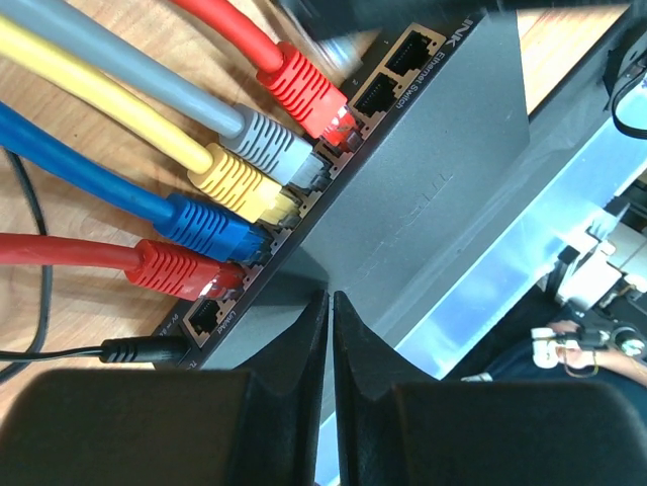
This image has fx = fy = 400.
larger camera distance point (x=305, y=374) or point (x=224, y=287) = point (x=224, y=287)
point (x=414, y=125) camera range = 11.5 centimetres
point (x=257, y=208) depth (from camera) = 10.7 centimetres
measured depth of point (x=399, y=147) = 11.8 centimetres
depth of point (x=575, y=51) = 21.3 centimetres
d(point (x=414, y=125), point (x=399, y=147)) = 0.8 centimetres
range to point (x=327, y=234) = 12.4 centimetres
